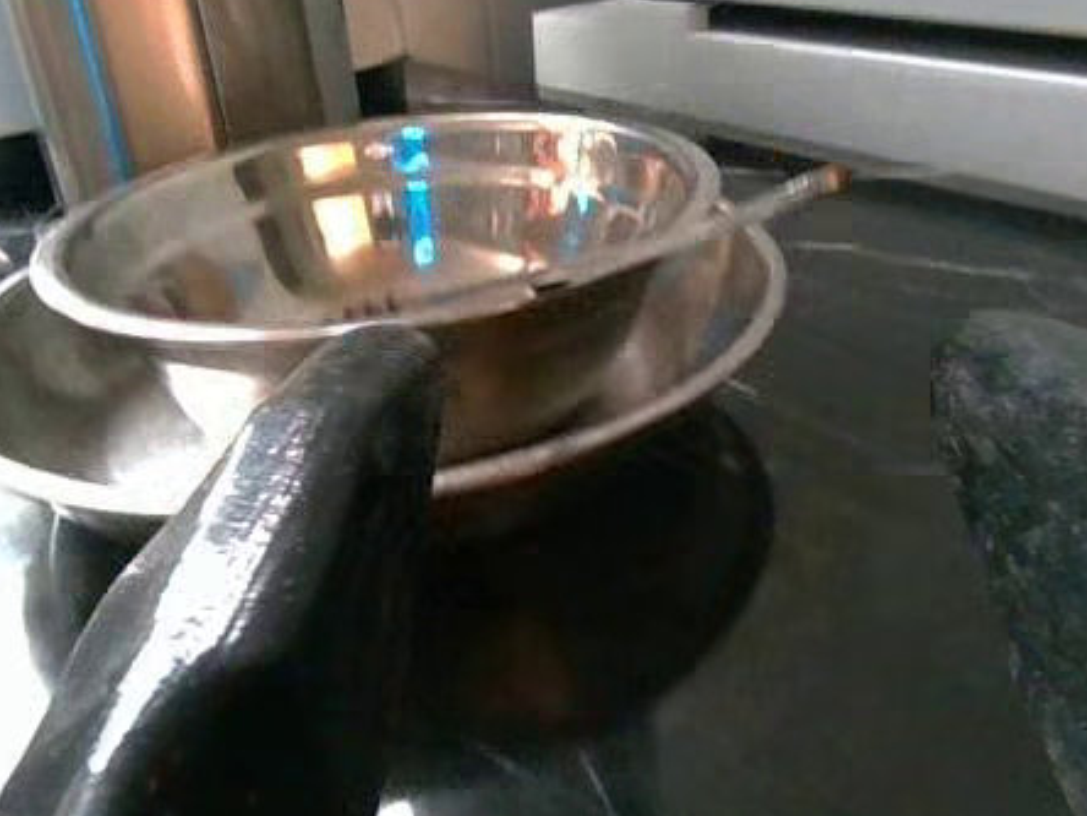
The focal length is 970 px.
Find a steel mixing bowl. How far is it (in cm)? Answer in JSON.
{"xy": [231, 260], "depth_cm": 23.8}
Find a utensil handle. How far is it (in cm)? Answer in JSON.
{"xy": [258, 572], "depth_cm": 6.0}
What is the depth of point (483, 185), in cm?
24.8
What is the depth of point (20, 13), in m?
0.295
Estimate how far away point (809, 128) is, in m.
0.423
